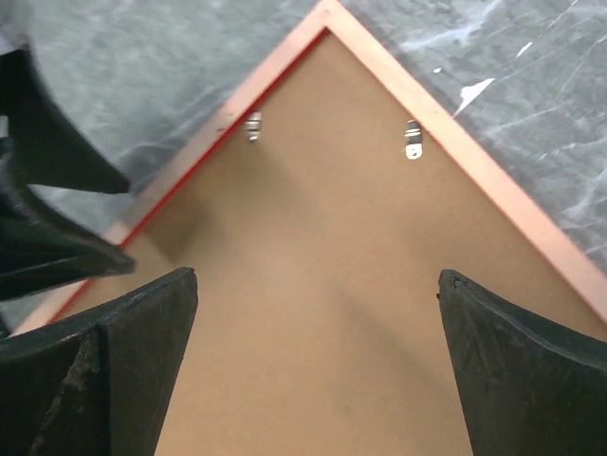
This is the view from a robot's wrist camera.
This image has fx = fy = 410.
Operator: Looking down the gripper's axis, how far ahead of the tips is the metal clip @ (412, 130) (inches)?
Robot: About 5.1 inches.
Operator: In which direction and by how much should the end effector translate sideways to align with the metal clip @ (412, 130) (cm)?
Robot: 5.5 centimeters to the right.
